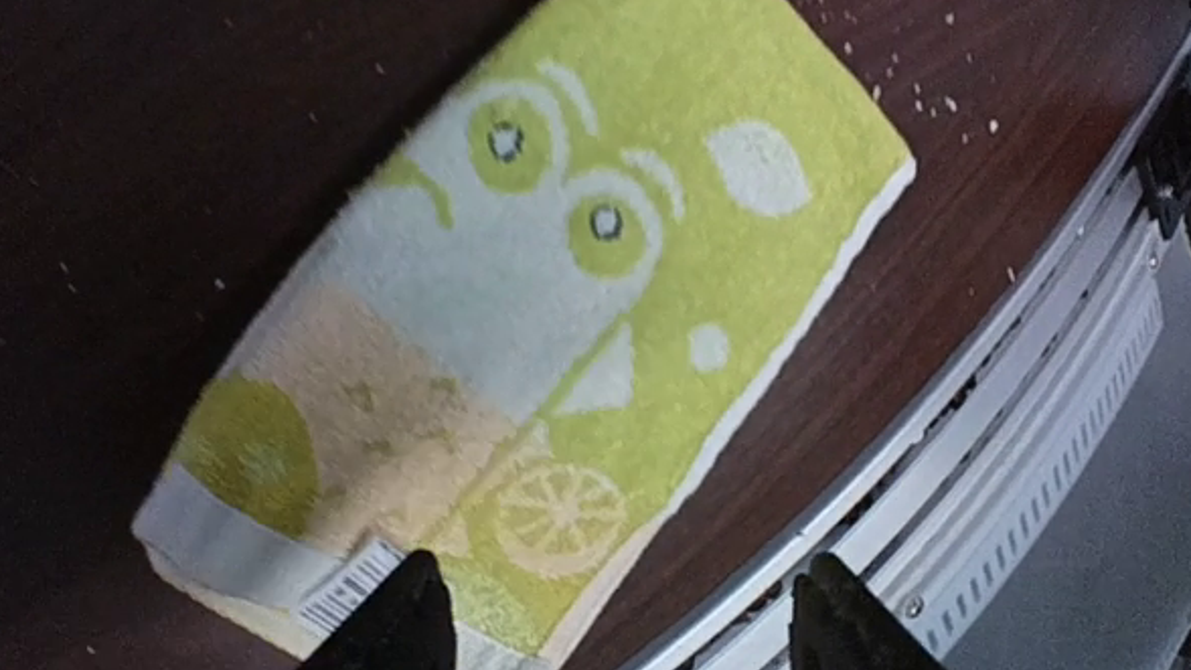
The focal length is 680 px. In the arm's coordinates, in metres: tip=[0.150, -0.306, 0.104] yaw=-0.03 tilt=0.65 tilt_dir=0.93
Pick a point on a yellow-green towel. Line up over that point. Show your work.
Yellow-green towel: at (523, 343)
Spot straight below the gripper: (493, 467)
Gap right in the image ≈ 0.008 m
Gap up in the image ≈ 0.032 m
Image right, in the arm's axes = (cos(yaw), sin(yaw)) = (cos(-0.03), sin(-0.03)) = (1.000, -0.030)
Image up, in the arm's axes = (-sin(yaw), cos(yaw)) = (0.030, 1.000)
Move = gap right * image right + gap up * image up = 0.008 * (1.000, -0.030) + 0.032 * (0.030, 1.000) = (0.009, 0.032) m
Target = tip + move = (0.150, -0.306) + (0.009, 0.032) = (0.159, -0.274) m
Distance to move = sqrt(0.009^2 + 0.032^2) = 0.033 m
Lined up to begin with (within 0.02 m)? 0.033 >= 0.02, so no
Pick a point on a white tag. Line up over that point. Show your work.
White tag: at (329, 602)
Spot straight below the gripper: (493, 467)
Gap right in the image ≈ -0.046 m
Gap up in the image ≈ -0.036 m
Image right, in the arm's axes = (cos(yaw), sin(yaw)) = (cos(-0.03), sin(-0.03)) = (1.000, -0.030)
Image up, in the arm's axes = (-sin(yaw), cos(yaw)) = (0.030, 1.000)
Move = gap right * image right + gap up * image up = -0.046 * (1.000, -0.030) + (-0.036) * (0.030, 1.000) = (-0.047, -0.035) m
Target = tip + move = (0.150, -0.306) + (-0.047, -0.035) = (0.103, -0.341) m
Distance to move = sqrt((-0.047)^2 + (-0.035)^2) = 0.059 m
Lined up to begin with (within 0.02 m)? 0.059 >= 0.02, so no
